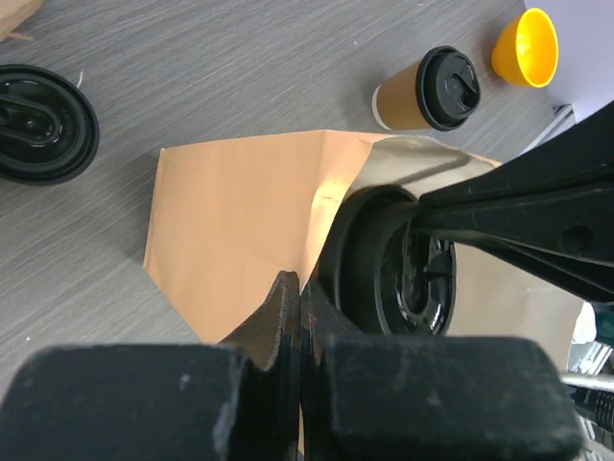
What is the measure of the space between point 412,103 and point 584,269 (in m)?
0.32

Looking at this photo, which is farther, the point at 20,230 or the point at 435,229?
the point at 20,230

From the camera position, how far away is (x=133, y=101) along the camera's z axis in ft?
1.13

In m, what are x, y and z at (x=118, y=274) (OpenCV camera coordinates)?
(-0.176, 0.039, 0.347)

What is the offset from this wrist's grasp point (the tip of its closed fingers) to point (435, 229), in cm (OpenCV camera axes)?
(5.5, -2.0, 0.5)

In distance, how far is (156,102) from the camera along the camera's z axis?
0.35m

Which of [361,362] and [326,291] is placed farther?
[326,291]

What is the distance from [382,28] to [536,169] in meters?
0.44

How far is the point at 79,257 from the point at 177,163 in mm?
138

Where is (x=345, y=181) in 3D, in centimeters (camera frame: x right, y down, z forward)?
(1.3, -1.8, 13.3)

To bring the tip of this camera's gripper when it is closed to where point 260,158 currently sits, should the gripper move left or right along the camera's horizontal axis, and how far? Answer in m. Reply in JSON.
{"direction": "left", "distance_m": 0.019}

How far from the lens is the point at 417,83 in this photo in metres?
0.39

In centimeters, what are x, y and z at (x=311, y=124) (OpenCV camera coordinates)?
(0.4, -12.6, 43.8)

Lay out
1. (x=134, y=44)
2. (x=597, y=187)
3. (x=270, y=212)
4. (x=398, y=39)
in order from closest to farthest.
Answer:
(x=597, y=187), (x=270, y=212), (x=134, y=44), (x=398, y=39)

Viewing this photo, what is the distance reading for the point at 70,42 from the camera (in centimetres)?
31.5

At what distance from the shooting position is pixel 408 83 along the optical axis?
411 mm

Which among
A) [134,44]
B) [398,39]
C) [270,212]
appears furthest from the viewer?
[398,39]

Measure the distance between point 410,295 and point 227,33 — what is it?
1.120ft

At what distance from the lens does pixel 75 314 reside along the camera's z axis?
0.33 m

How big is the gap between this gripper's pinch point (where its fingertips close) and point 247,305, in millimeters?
36

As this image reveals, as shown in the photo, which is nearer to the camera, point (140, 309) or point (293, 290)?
point (293, 290)

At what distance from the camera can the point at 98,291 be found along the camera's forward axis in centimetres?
33.9

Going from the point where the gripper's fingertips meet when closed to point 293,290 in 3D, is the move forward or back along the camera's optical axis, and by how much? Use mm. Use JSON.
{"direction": "back", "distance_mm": 30}

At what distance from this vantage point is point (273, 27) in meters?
0.41

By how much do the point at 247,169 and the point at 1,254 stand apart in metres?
0.26

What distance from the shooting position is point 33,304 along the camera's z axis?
315mm

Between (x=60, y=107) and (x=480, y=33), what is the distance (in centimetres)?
58.2
